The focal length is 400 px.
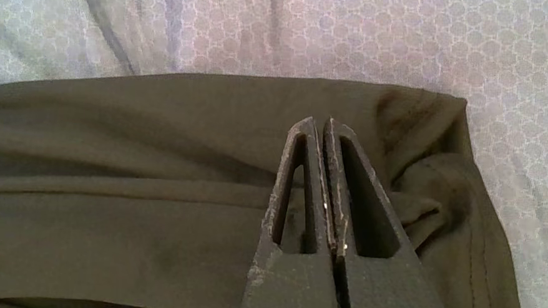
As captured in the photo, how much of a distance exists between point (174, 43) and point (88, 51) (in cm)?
4.4

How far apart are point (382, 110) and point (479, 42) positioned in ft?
0.18

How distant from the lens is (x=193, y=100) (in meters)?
0.16

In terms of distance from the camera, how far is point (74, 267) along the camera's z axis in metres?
0.16

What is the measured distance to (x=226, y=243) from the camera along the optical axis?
6.05 inches

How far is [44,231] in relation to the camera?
0.532 ft

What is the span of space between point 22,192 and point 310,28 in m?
0.14

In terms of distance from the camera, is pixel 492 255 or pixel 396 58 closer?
pixel 492 255

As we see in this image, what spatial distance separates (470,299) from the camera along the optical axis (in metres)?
0.14

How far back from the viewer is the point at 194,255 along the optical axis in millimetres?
154

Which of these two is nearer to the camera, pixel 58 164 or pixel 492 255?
pixel 492 255

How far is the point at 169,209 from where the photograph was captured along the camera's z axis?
159mm

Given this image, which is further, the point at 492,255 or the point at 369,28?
the point at 369,28

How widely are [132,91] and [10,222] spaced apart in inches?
2.82

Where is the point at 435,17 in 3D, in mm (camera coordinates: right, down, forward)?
(70, -59, 170)

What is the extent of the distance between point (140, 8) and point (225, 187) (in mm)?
105

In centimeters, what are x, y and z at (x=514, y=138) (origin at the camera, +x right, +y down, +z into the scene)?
(9.7, -0.6, 15.9)

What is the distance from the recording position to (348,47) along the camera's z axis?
17.7 centimetres

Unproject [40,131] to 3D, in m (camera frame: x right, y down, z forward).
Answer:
(-0.099, -0.010, 0.173)

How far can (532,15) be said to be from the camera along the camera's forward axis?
6.36 inches

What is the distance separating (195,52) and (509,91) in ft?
0.45
